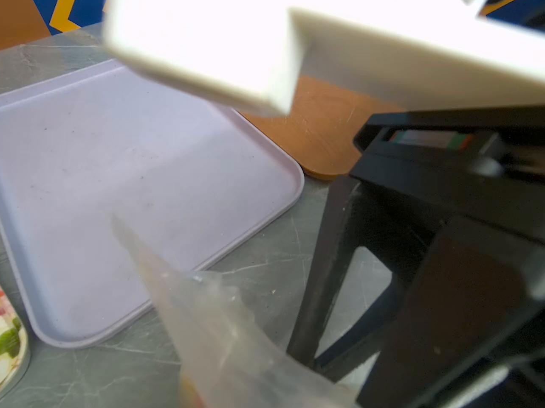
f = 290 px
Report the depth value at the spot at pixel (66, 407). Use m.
0.162 meters
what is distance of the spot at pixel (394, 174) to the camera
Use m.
0.082 meters
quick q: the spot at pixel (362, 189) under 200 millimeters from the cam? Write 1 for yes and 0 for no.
1
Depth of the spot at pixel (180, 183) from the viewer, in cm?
26.5 centimeters
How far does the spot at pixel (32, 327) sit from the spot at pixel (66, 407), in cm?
4.9 centimeters
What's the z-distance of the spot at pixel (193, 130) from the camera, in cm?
30.9 centimeters
